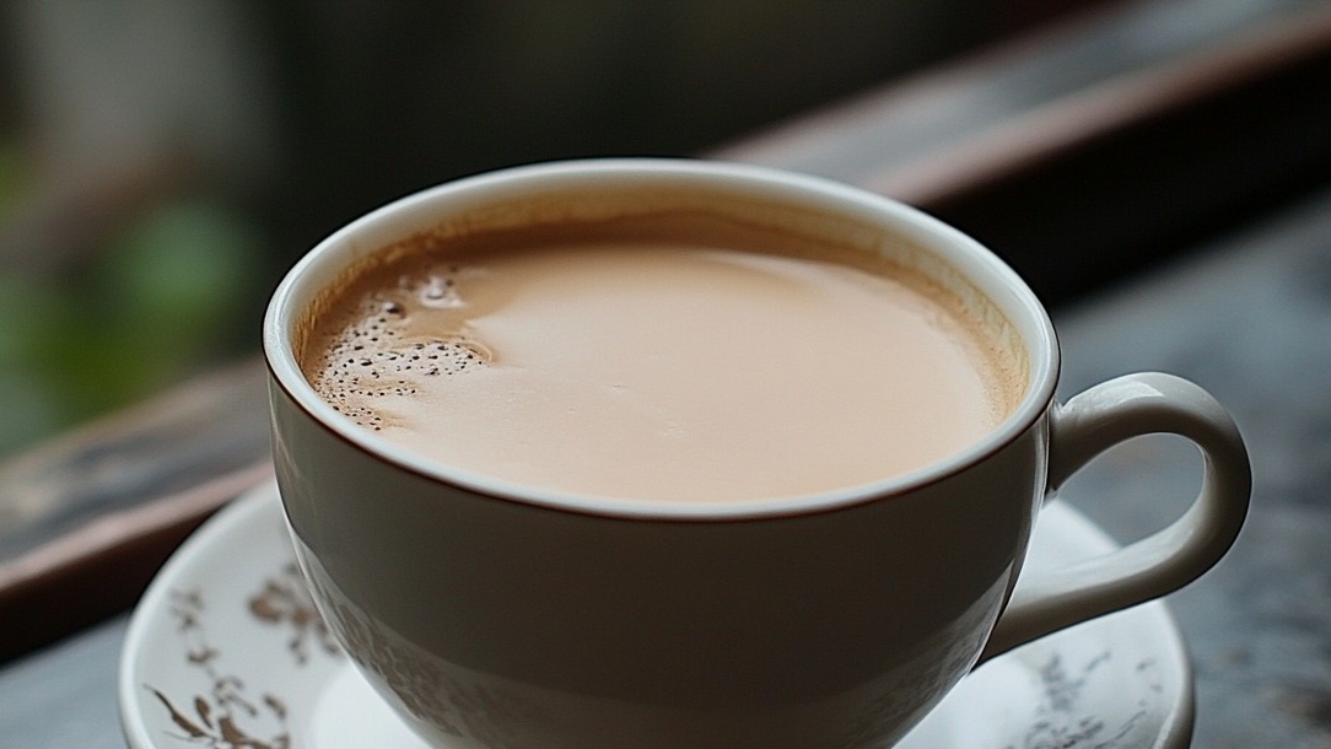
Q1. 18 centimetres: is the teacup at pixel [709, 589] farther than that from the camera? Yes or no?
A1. yes

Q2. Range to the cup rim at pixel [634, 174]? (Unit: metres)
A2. Somewhere near 0.360 metres.

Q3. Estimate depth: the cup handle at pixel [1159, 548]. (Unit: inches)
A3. About 12.5 inches from the camera.

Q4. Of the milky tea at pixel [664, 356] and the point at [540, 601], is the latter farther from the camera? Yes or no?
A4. no

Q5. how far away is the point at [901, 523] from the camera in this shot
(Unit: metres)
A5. Looks like 0.281 metres.

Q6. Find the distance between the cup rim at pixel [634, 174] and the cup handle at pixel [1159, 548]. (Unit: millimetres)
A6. Just about 89 millimetres.

